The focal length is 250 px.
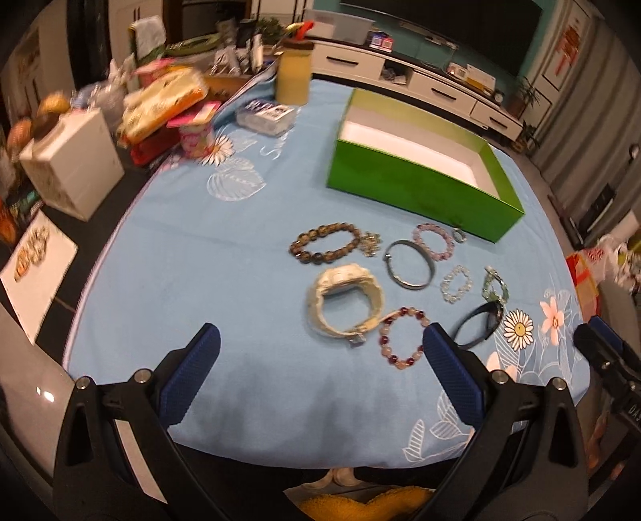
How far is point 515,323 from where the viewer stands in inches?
9.59

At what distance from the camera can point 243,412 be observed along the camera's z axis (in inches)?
6.28

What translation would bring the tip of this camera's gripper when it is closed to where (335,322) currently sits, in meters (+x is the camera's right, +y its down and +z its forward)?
(0.014, 0.027, 0.084)

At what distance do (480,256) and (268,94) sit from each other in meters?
0.46

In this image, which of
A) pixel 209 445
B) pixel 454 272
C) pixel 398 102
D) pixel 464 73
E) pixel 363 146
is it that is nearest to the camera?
pixel 209 445

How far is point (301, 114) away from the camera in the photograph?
1.342 feet

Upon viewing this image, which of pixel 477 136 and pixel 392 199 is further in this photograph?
pixel 477 136

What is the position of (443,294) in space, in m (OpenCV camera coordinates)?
(0.138, 0.046, 0.249)

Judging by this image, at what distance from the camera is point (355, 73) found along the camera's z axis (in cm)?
147.3

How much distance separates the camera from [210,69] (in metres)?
0.35

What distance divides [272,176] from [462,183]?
0.24 meters

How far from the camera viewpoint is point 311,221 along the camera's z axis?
27.2cm

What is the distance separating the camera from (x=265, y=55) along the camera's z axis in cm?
40.1

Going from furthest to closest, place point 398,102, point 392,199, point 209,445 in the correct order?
point 398,102 → point 392,199 → point 209,445

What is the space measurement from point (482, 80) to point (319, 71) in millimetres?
1486

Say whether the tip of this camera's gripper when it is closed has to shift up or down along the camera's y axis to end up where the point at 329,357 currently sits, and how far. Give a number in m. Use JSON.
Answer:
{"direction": "down", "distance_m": 0.054}

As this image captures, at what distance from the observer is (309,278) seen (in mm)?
235

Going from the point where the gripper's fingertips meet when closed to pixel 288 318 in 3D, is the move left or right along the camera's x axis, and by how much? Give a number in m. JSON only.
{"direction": "left", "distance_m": 0.028}

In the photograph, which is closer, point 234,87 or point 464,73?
point 234,87

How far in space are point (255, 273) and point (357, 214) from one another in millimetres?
139

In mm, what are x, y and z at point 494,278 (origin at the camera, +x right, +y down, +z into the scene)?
(239, 34, 277)

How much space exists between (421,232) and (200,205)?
27.1 cm

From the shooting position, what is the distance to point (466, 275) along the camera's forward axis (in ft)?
0.88

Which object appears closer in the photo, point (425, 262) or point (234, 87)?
point (425, 262)

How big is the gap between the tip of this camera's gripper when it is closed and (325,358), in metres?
0.09

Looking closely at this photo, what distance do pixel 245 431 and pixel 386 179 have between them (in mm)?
293

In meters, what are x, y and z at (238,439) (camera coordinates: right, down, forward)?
(-0.064, 0.147, 0.146)
